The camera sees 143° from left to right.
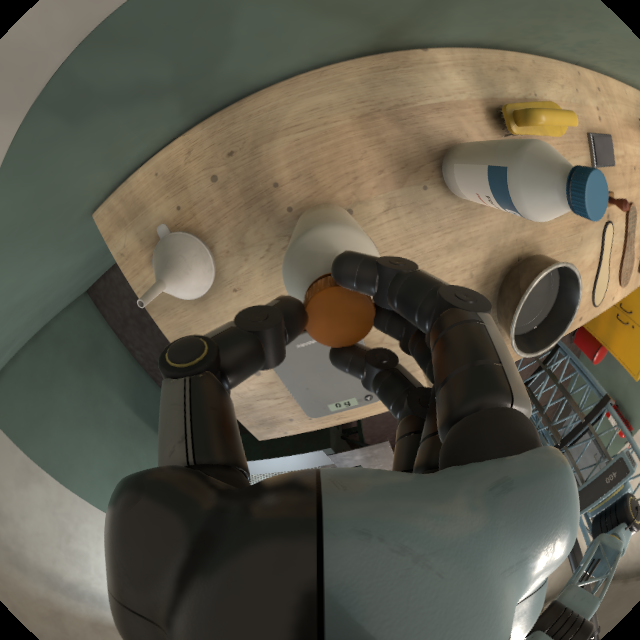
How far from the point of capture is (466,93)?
0.722 ft

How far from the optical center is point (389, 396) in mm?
133

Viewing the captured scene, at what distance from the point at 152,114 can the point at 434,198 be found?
14.60 inches

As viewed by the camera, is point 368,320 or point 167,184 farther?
point 167,184

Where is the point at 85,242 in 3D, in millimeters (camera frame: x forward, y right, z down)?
(413, -563, -186)

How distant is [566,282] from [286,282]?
0.519 meters

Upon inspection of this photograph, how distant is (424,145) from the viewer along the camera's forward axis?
273 millimetres

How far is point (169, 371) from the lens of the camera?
0.291 feet

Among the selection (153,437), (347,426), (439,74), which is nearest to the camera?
(439,74)

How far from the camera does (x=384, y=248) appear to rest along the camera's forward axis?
1.167ft

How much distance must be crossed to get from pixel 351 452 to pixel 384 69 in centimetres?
110.4

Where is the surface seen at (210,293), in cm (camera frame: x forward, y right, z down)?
(38.9, -17.8, -4.3)

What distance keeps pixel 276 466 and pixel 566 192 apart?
1.203 meters

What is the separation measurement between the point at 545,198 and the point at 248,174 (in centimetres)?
34.0

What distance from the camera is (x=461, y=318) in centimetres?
7.5

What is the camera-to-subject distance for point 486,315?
7.8cm

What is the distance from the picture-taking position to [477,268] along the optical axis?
1.212 ft

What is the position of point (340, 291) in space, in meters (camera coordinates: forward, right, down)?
(0.142, 0.011, -0.016)

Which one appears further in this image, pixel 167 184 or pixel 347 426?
pixel 347 426

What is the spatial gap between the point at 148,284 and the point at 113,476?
1.648 metres

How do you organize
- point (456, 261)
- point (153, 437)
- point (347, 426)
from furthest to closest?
point (347, 426) → point (153, 437) → point (456, 261)

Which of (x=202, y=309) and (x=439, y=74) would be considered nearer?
(x=439, y=74)

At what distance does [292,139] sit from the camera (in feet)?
0.895
